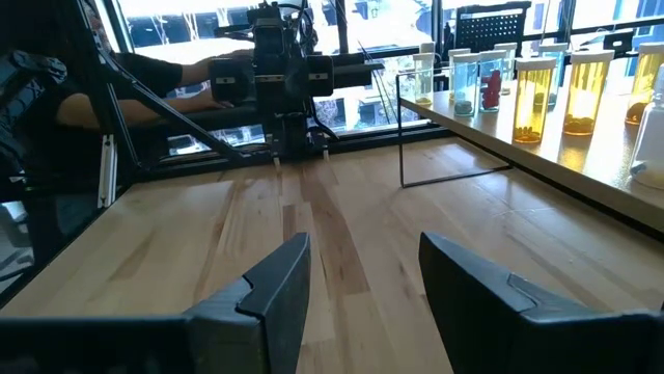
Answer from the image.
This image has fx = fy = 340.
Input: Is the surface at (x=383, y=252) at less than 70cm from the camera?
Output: Yes.
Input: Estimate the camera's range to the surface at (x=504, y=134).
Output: 28.9cm.
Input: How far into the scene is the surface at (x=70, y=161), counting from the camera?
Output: 71.9cm.
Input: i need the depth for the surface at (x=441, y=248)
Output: 8.9cm.
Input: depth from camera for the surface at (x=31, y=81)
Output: 70.9cm.
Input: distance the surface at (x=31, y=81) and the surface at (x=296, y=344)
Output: 93.6cm.
